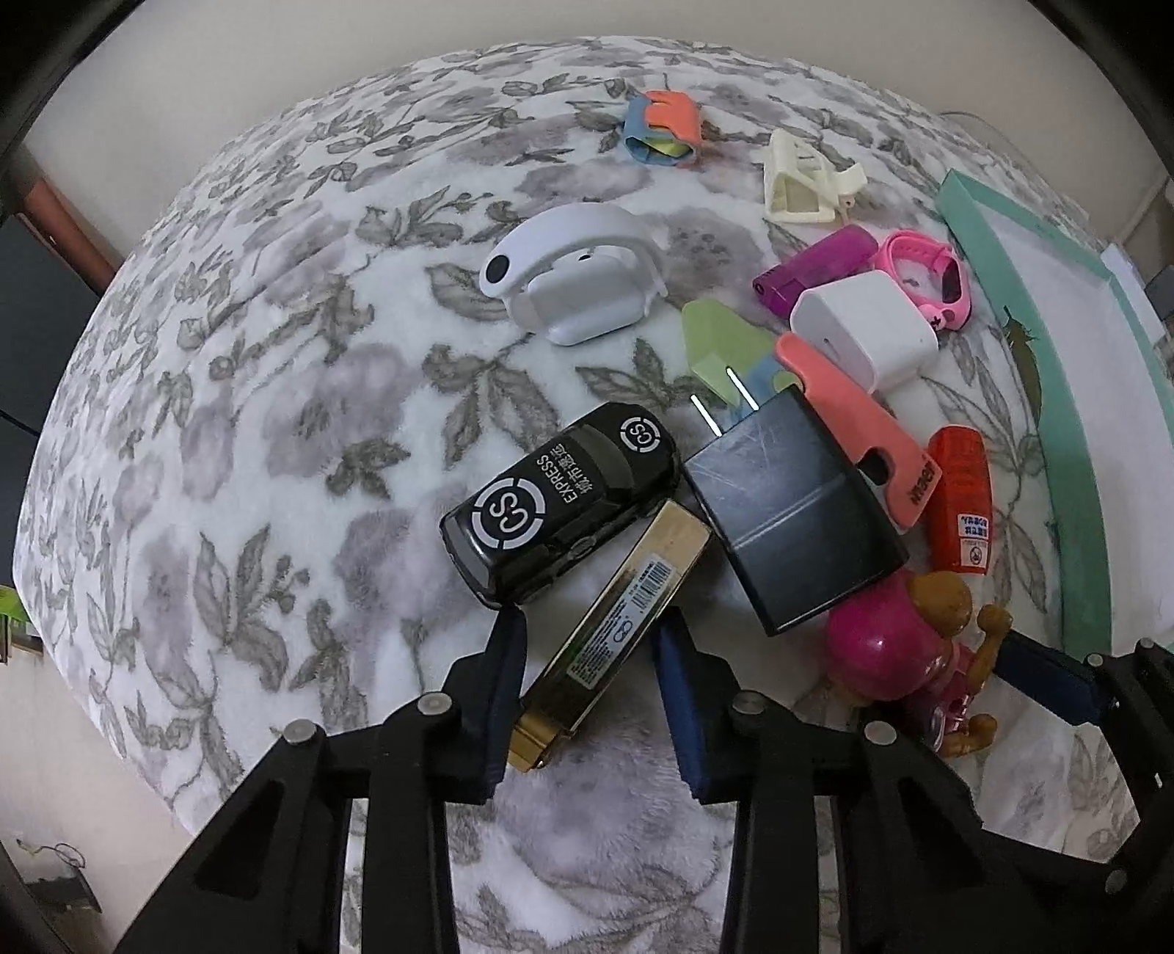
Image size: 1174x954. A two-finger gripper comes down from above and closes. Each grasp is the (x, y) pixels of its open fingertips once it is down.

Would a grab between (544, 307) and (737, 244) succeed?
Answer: No

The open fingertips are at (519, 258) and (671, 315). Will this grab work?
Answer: Yes

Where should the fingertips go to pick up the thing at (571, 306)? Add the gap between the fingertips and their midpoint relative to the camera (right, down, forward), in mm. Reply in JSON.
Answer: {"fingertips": [[477, 346], [677, 255]], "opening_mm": 79, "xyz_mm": [-1, -71, 142]}

